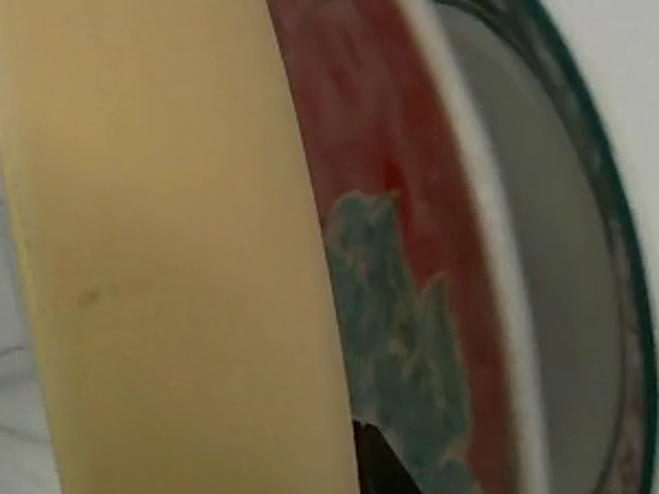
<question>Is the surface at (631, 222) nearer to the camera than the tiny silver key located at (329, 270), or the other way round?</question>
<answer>I don't see a tiny silver key.</answer>
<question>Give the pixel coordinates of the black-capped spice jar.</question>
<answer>I don't see the black-capped spice jar anywhere in the frame.</answer>
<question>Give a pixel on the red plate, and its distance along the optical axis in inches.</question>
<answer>(385, 242), 7 in</answer>
